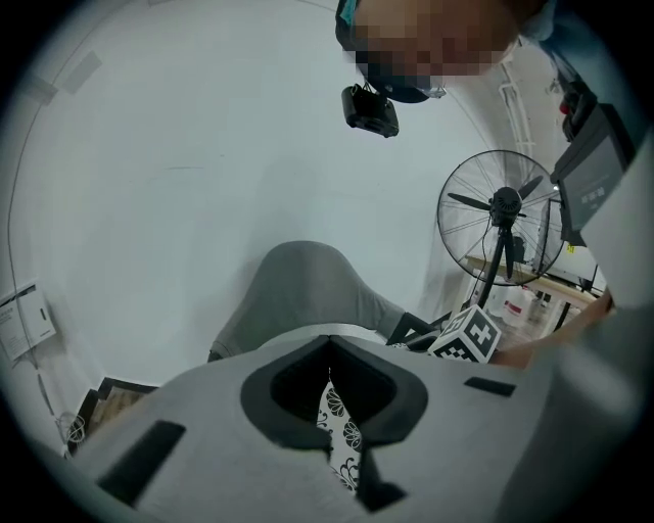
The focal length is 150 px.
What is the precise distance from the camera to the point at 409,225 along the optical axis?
0.76 m

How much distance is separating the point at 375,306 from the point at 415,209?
0.61 meters

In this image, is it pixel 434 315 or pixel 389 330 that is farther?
pixel 434 315

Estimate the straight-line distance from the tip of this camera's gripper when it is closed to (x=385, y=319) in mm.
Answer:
413

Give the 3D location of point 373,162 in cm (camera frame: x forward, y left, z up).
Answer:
(58.2, -19.5, 41.9)

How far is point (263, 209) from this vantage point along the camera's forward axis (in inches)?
18.22

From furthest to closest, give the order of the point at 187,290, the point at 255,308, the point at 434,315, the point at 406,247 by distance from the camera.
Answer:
the point at 434,315 → the point at 406,247 → the point at 187,290 → the point at 255,308

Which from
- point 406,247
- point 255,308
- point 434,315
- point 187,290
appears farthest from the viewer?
point 434,315

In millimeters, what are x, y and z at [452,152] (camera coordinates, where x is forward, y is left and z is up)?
(819, -924, 806)

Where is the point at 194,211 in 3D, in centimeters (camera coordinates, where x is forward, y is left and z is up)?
(37.4, 40.7, 14.9)

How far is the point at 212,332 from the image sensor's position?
18.64 inches

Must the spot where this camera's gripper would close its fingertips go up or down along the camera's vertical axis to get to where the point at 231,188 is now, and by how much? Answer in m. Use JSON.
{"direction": "up", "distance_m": 0.276}

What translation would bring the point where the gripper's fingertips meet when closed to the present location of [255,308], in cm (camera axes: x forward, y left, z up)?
(25.0, 18.9, -6.9)

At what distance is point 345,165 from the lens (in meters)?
0.54

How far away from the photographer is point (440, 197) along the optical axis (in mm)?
830

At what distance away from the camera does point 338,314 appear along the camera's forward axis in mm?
508

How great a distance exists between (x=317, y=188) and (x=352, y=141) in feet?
0.84

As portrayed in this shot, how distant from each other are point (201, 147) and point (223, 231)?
279 mm

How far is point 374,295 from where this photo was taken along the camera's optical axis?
483 mm

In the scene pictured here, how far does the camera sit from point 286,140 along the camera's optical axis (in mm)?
429

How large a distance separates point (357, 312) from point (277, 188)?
489mm

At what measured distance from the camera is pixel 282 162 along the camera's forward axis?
446 millimetres

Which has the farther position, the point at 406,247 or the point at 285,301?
the point at 406,247

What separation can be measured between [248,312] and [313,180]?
18.17 inches

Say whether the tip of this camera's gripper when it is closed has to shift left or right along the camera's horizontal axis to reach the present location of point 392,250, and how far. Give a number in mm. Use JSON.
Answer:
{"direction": "right", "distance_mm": 324}

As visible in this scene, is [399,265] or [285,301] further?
[399,265]

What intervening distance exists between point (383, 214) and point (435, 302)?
3.396 feet
